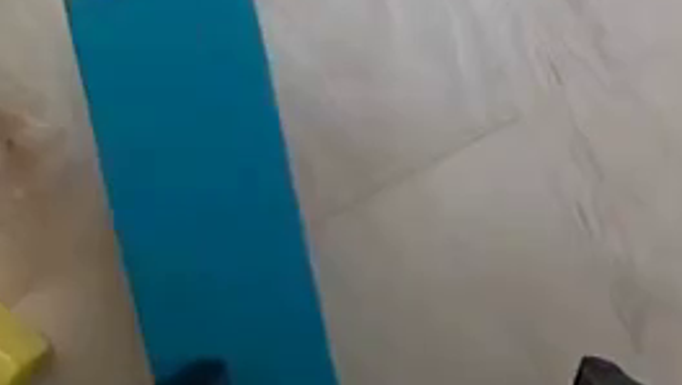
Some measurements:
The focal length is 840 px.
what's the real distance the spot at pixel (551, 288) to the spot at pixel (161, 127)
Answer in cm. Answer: Somewhere around 6.2 cm.
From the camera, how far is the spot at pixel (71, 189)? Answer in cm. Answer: About 12.3 cm.
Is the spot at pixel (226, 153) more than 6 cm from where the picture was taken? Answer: yes
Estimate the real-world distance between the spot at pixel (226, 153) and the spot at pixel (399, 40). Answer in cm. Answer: The distance is about 3.3 cm.
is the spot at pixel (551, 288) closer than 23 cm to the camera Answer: yes
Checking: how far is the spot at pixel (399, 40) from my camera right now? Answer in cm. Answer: I'd say 12.4 cm.
